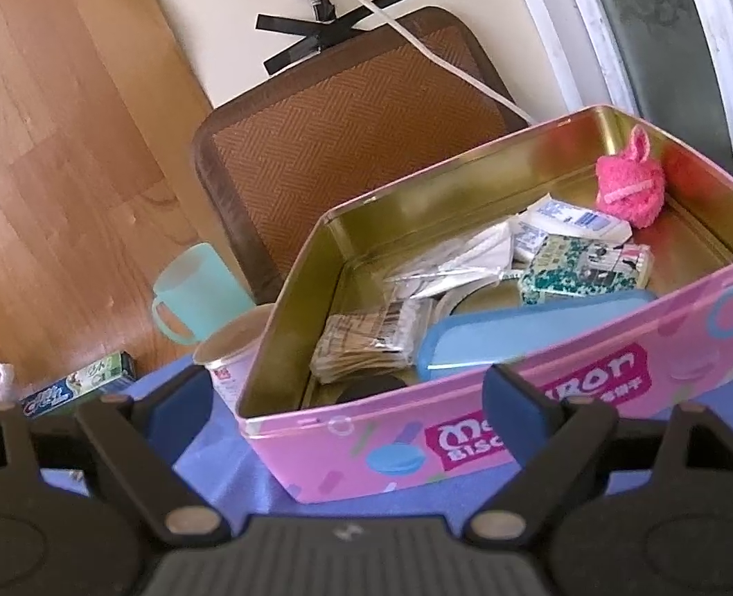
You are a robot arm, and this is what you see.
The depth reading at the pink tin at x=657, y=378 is 21 cm.
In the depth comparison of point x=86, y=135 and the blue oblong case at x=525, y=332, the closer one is the blue oblong case at x=525, y=332.
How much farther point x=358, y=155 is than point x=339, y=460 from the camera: 30 cm.
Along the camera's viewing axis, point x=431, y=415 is 23 cm out.
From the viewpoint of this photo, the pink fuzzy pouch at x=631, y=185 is 33 cm away.
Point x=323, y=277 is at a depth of 45 cm.
